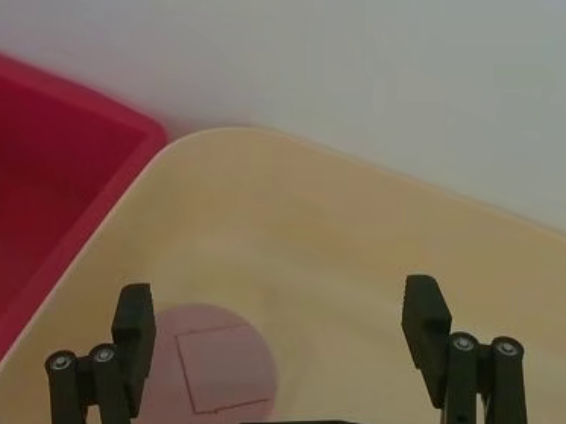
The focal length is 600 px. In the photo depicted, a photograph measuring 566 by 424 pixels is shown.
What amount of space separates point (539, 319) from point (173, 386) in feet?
0.685

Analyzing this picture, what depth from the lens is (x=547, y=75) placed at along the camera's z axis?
0.237 metres

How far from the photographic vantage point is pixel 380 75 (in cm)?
25.7

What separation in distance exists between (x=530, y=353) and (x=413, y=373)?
67 millimetres

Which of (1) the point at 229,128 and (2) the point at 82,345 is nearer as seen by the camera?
(2) the point at 82,345

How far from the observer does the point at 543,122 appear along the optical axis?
0.250 metres

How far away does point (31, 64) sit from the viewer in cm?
29.5

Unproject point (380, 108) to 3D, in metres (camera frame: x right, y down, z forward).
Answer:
(0.043, -0.047, 0.268)

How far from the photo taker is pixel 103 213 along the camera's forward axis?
0.229 metres

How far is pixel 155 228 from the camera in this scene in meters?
0.272

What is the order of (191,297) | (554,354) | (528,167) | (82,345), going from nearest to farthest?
(82,345)
(528,167)
(191,297)
(554,354)

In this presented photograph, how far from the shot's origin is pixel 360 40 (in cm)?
24.8

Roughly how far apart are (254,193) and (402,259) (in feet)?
0.269

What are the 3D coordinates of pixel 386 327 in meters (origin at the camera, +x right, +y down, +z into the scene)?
(0.053, 0.059, 0.318)

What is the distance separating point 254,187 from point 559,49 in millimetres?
148

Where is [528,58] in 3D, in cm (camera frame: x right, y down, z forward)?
(9.6, -6.0, 23.4)

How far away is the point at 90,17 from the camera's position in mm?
273

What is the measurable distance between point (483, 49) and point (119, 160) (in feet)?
0.562

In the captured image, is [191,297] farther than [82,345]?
Yes

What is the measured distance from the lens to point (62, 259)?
0.211m

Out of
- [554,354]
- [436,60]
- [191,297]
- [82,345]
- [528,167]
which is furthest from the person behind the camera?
[554,354]

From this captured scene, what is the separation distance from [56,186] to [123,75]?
70 mm
